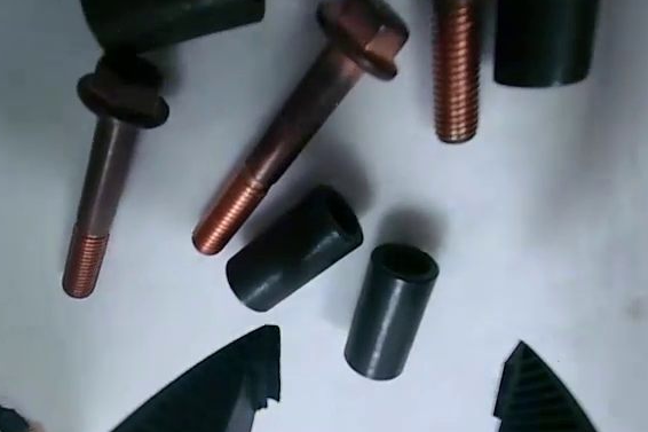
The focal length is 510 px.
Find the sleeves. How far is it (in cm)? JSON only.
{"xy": [295, 249], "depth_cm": 12.7}
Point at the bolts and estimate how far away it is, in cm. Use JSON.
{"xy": [292, 130], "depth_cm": 11.6}
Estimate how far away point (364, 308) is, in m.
0.137
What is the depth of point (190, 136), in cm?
13.1
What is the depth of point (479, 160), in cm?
12.3
